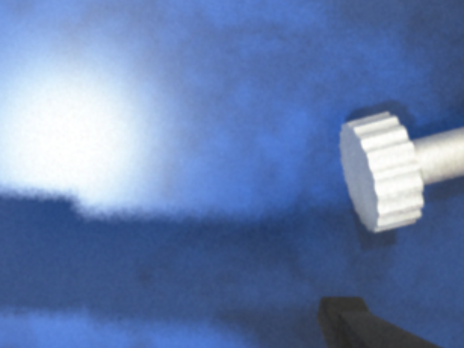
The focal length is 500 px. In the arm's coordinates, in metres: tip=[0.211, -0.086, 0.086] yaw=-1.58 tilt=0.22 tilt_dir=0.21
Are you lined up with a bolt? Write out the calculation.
Bolt: pixel (395, 168)
Where the gripper would land: (143, 249)
Error right in the image ≈ 0.061 m
Error up in the image ≈ 0.032 m
Image right, in the arm's axes = (cos(yaw), sin(yaw)) = (cos(-1.58), sin(-1.58)) = (-0.009, -1.000)
Image up, in the arm's axes = (-sin(yaw), cos(yaw)) = (1.000, -0.009)
Move = error right × image right + error up × image up = 0.061 × (-0.009, -1.000) + 0.032 × (1.000, -0.009) = (0.031, -0.061) m
New position = tip + move = (0.211, -0.086) + (0.031, -0.061) = (0.242, -0.147) m
Distance to move = √(0.031² + (-0.061)²) = 0.068 m
Lined up (within 0.02 m)? 0.068 ≥ 0.02, so no
